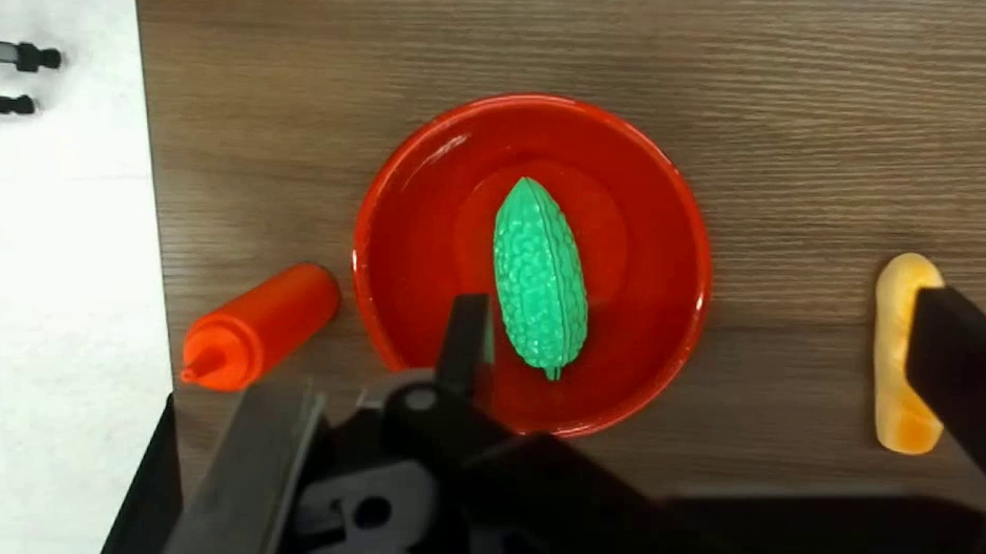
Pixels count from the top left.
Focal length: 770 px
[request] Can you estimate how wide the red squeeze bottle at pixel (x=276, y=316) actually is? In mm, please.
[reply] The width across the red squeeze bottle at pixel (x=276, y=316) works out to 34 millimeters.
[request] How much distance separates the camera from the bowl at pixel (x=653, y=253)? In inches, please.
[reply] The bowl at pixel (x=653, y=253) sits 14.6 inches from the camera.
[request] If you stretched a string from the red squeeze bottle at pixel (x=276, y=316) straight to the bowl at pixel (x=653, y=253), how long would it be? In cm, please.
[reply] The segment joining the red squeeze bottle at pixel (x=276, y=316) and the bowl at pixel (x=653, y=253) has a length of 17.5 centimeters.
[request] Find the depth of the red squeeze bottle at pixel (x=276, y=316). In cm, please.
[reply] The red squeeze bottle at pixel (x=276, y=316) lies at roughly 34.4 centimeters from the camera.
